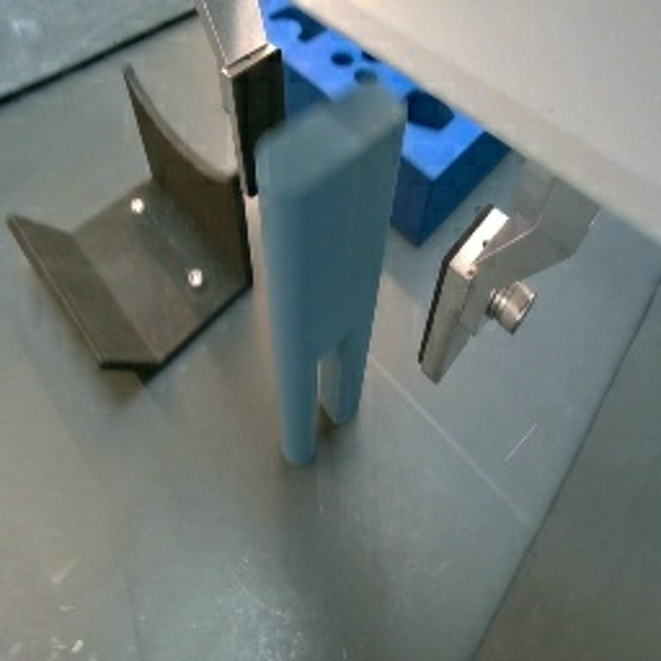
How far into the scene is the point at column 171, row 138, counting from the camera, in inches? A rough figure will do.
11
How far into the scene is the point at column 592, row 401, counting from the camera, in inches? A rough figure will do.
10
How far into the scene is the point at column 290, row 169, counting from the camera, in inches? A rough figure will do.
4
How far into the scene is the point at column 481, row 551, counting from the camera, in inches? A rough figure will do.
8
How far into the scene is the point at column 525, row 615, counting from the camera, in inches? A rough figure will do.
7
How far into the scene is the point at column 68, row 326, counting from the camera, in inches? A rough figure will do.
11
